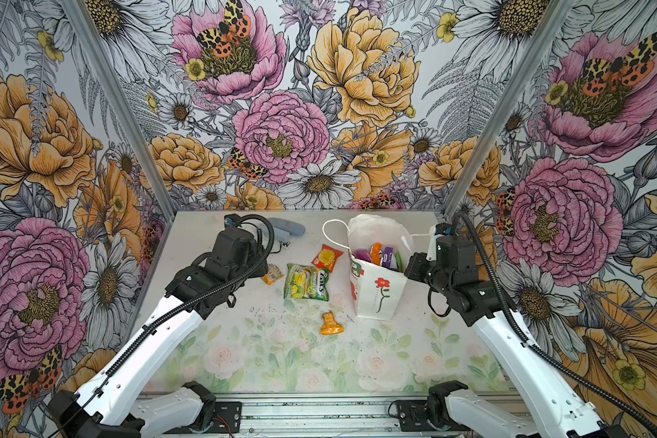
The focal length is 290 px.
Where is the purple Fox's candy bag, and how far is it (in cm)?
(386, 255), 85.7 cm
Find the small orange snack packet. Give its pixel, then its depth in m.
(330, 327), 0.900 m
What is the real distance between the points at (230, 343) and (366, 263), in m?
0.470
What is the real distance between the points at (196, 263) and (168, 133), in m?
0.654
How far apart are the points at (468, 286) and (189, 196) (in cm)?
105.0
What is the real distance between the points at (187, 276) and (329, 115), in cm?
72.0
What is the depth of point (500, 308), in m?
0.489
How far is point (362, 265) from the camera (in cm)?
76.6
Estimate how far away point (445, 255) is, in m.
0.571
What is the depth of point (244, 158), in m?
1.065
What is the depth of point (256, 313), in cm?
94.0
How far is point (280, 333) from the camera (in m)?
0.900
